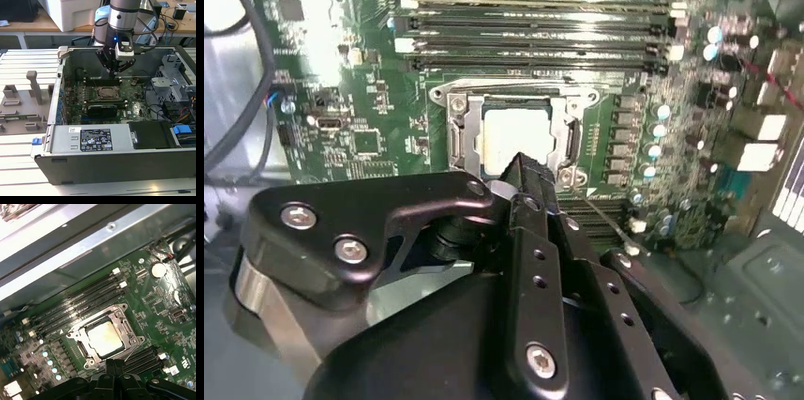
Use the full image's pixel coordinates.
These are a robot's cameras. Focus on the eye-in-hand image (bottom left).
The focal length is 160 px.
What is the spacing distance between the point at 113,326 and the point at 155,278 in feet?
0.31

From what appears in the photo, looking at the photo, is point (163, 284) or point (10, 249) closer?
point (163, 284)

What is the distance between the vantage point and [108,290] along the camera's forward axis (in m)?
0.24

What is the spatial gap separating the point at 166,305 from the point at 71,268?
15.4cm

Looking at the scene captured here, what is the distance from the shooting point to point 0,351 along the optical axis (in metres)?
0.25

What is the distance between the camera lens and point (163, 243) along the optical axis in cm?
22.8

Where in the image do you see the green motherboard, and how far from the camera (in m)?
(158,298), 0.235 m

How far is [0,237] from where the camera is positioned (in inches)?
10.39

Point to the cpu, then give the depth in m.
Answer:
(104,340), 0.239 m

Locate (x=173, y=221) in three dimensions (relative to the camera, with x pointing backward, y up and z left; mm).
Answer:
(-183, 93, -87)

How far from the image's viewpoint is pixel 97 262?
18.8cm

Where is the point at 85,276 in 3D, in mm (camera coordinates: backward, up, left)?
(-236, 36, 18)

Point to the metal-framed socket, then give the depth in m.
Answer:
[117,316], 0.237 m

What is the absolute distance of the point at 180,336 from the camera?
23.6 cm

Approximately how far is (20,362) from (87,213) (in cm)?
25.5

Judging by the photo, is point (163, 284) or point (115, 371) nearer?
point (115, 371)

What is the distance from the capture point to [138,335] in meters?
0.24

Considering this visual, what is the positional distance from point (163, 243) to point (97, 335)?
0.535 feet

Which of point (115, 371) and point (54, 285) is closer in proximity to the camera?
point (115, 371)

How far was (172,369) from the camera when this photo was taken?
0.24m
